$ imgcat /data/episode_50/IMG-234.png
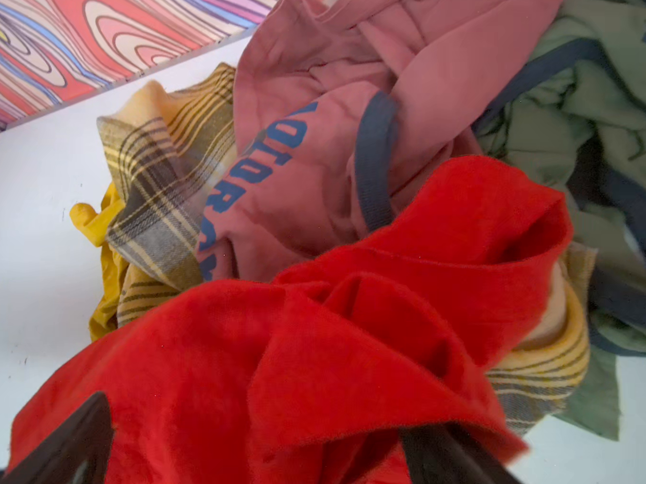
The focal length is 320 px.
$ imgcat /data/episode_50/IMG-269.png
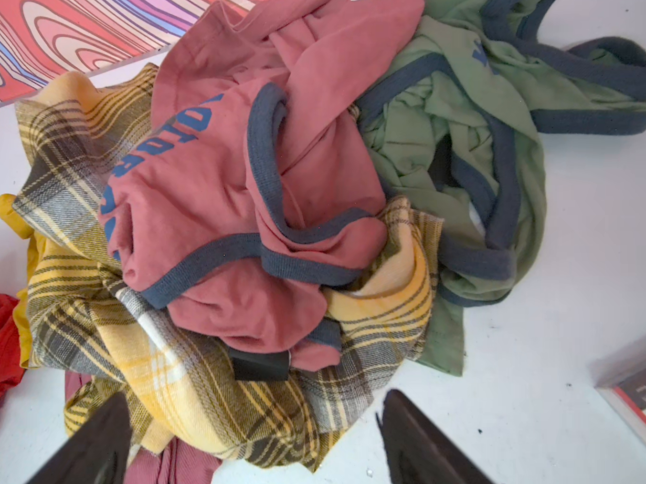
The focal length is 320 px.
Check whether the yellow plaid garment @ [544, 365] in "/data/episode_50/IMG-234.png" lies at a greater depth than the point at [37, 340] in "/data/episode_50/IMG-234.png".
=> No.
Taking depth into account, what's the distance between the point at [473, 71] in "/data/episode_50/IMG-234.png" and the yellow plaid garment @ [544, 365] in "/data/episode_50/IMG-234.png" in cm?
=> Straight line: 15.4 cm.
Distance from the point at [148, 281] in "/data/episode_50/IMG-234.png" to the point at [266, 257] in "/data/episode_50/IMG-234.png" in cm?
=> They're about 9.8 cm apart.
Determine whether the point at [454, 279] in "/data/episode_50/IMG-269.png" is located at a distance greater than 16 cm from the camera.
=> Yes.
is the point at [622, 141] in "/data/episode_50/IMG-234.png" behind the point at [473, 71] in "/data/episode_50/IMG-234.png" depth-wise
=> Yes.
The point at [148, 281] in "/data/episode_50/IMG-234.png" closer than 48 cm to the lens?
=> Yes.
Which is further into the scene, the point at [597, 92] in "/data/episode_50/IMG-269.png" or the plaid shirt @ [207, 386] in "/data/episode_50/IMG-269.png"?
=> The more distant is the point at [597, 92] in "/data/episode_50/IMG-269.png".
